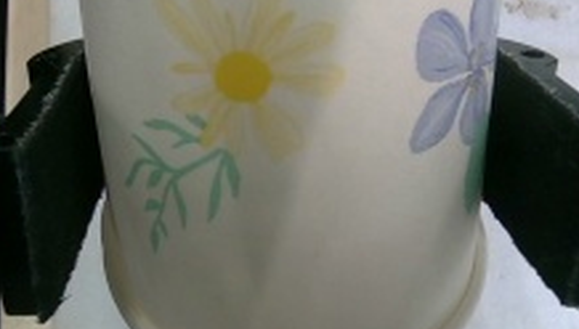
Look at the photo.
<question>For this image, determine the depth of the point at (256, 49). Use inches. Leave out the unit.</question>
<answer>2.8</answer>
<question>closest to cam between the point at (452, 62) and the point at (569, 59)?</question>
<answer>point at (452, 62)</answer>
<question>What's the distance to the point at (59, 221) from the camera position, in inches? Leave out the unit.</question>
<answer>3.3</answer>
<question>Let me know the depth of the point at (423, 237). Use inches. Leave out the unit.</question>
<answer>3.5</answer>
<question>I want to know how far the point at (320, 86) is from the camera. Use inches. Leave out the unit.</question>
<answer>2.9</answer>
